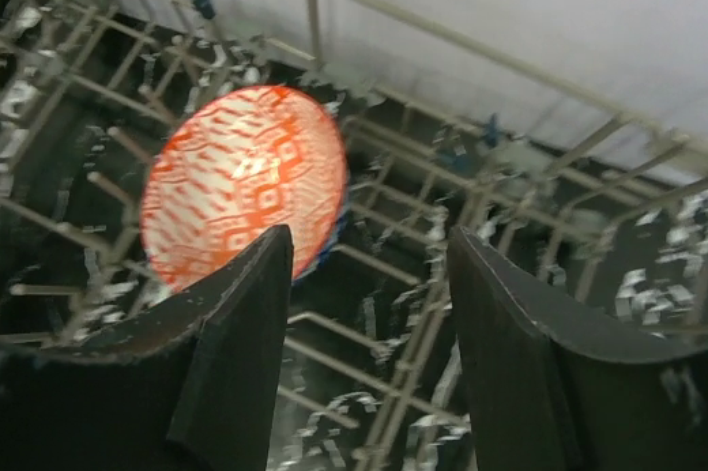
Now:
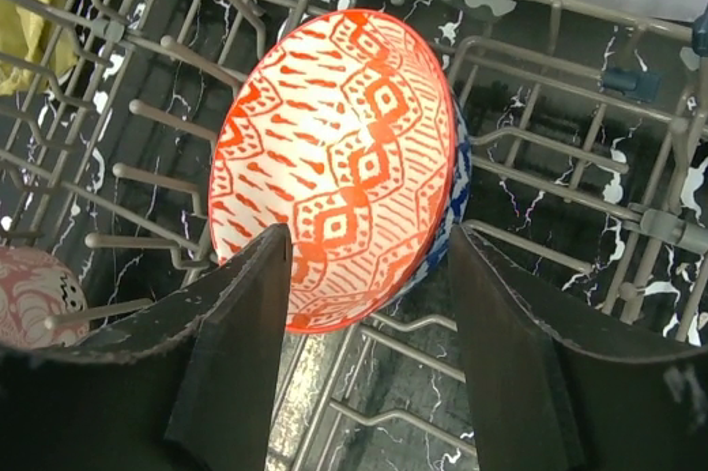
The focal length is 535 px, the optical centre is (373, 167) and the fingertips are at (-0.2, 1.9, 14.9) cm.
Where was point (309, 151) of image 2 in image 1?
[222, 183]
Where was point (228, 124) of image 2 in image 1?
[163, 155]
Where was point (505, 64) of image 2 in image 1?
[371, 137]
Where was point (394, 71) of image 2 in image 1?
[298, 132]
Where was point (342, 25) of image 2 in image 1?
[268, 95]
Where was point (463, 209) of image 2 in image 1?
[338, 234]
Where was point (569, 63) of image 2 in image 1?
[413, 142]
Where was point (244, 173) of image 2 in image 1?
[172, 193]
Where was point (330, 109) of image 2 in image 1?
[243, 153]
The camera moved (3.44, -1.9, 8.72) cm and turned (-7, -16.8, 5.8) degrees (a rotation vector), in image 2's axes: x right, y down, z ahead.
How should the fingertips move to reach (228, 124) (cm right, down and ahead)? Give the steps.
Same point in image 1: (163, 155)
Lens distortion: small
With the camera's turn undone = (163, 155) rotated by (7, 16.8, -5.8) degrees = (325, 104)
Shift in x = 325 - 228 = 97 px
Pixels from centre = 325 - 373 = -48 px
Depth = (focal length × move right - pixels from centre × move ahead) / shift = (535 × 3.44 - (-48) × 8.72) / 97 = (1840.4 - (-418.56)) / 97 = 2258.96 / 97 = 23.3 cm
Right of the camera = (x - centre x) × depth / focal length = (228 - 373) × 23.3 / 535 = -6.3 cm
Down from the camera = (y - centre y) × depth / focal length = (124 - 167) × 23.3 / 535 = -1.9 cm
From the fingertips = (right, down, depth) - fingertips = (-6.3, -1.9, 23.3) - (-0.2, 1.9, 14.9) = (-6.1, -3.8, 8.4) cm
Would closing now pinch that exact spot? no
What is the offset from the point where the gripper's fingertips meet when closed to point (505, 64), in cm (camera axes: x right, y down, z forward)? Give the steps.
Same point in image 1: (371, 137)
Lens distortion: small, but the shift is too small to rely on once the turn is undone
Depth by eye ≈ 24.8 cm
Right of the camera = (x - centre x) × depth / focal length = (505 - 373) × 24.8 / 535 = 6.1 cm
Down from the camera = (y - centre y) × depth / focal length = (64 - 167) × 24.8 / 535 = -4.8 cm
From the fingertips = (right, down, depth) - fingertips = (6.1, -4.8, 24.8) - (-0.2, 1.9, 14.9) = (6.3, -6.7, 9.9) cm
Would closing now pinch that exact spot? no
